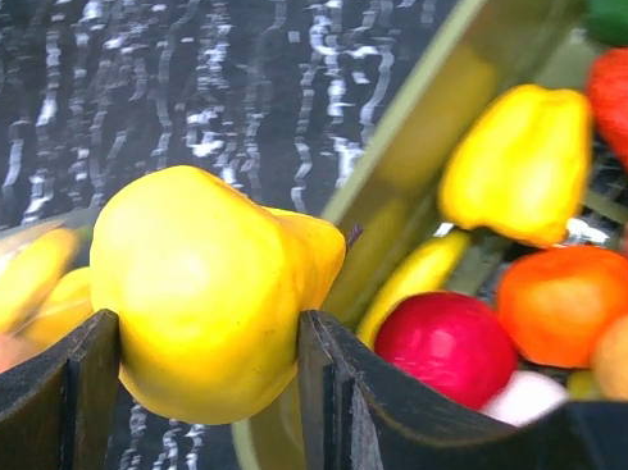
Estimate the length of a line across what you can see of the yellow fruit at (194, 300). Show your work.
Physical size: about 6.1 cm
Opposite edges: (150, 409), (239, 194)
Apparent size = sqrt((239 - 150)^2 + (409 - 194)^2) = 233 px
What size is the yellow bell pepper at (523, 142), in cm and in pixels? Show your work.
Physical size: about 8.5 cm
Opposite edges: (501, 235), (538, 86)
Apparent size = sqrt((538 - 501)^2 + (235 - 86)^2) = 154 px
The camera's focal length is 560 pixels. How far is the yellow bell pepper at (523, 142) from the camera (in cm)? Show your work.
Depth = focal length * physical size / apparent size = 560 * 8.5 / 154 = 30.9 cm
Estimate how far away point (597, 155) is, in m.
0.33
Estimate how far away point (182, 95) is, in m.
0.49
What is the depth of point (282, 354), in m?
0.14
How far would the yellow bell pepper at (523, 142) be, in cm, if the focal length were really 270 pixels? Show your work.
Depth = focal length * physical size / apparent size = 270 * 8.5 / 154 = 14.9 cm
